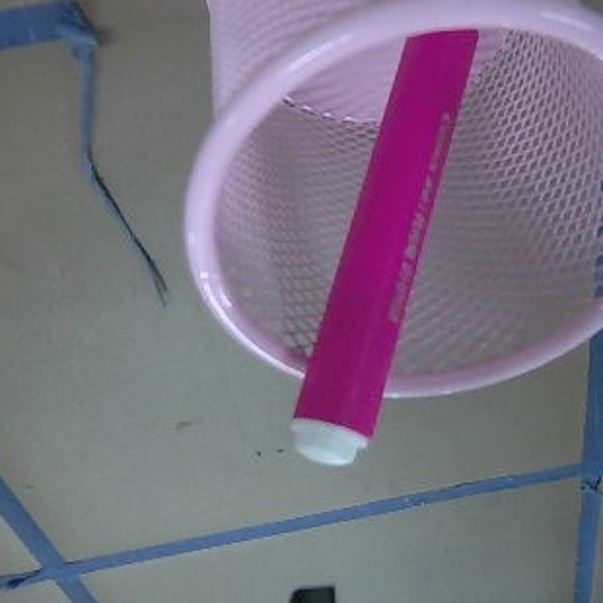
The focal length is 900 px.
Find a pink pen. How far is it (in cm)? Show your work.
Location: (358, 337)
Edge pixels: (348, 233), (419, 253)
Size in pixels = sqrt((419 - 348)**2 + (253 - 233)**2) = 74 px
Actual size ~ 1.4 cm
Distance = focal length * actual size / size in pixels = 900 * 1.4 / 74 = 17.0 cm
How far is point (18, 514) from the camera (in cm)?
36.2
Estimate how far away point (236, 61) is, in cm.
15.3
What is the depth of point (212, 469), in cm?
36.3
